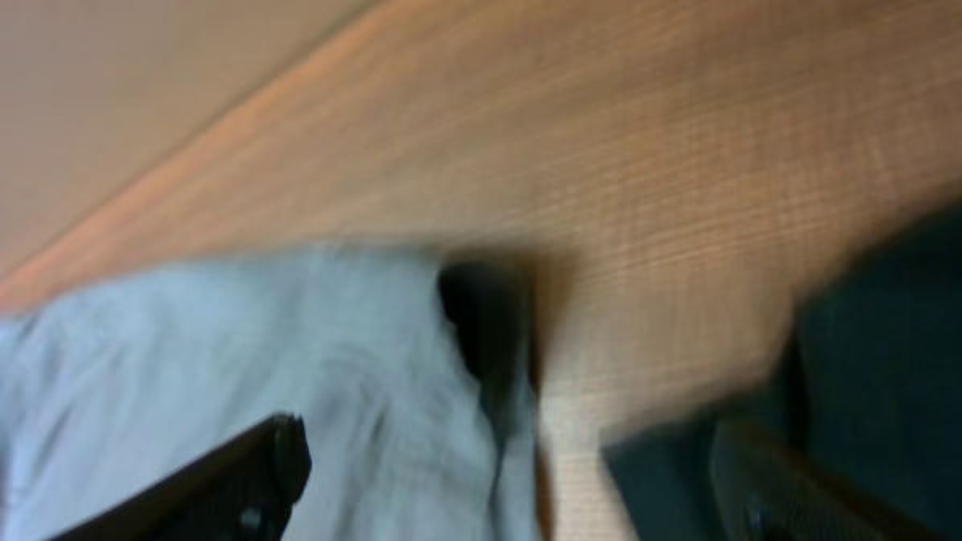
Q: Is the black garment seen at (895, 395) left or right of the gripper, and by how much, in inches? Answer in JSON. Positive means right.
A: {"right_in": 3.6}
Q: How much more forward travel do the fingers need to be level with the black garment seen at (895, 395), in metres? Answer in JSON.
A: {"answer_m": 0.027}
